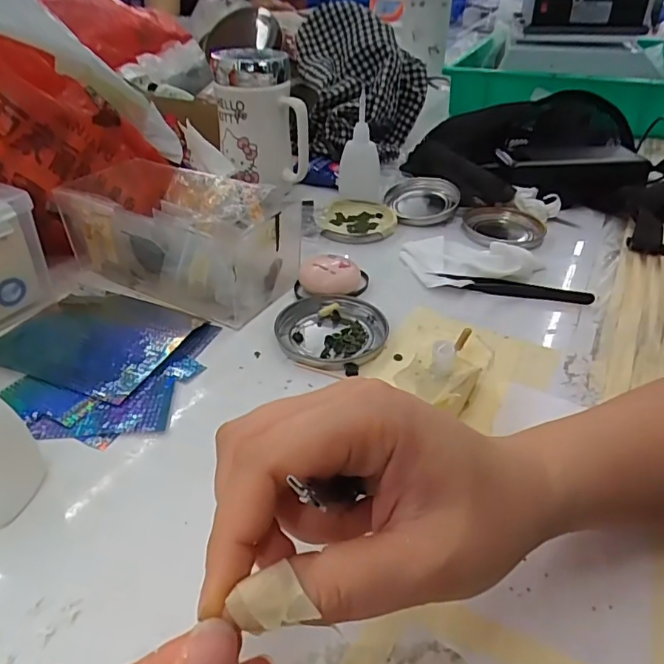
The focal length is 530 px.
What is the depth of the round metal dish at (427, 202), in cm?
55.3
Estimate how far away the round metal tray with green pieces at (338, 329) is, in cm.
38.0
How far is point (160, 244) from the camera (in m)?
0.39
